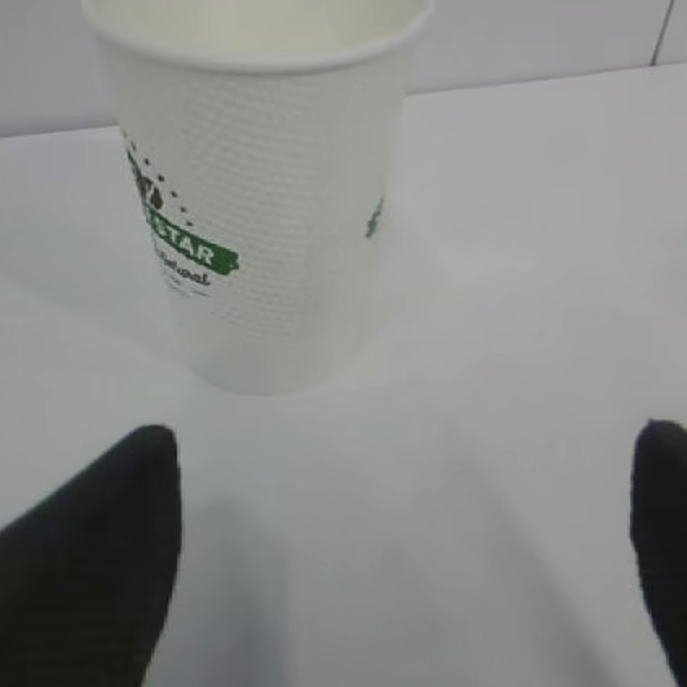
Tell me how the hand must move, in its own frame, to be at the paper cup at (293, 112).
Left 2.6 centimeters, up 4.2 centimeters and forward 8.0 centimeters.
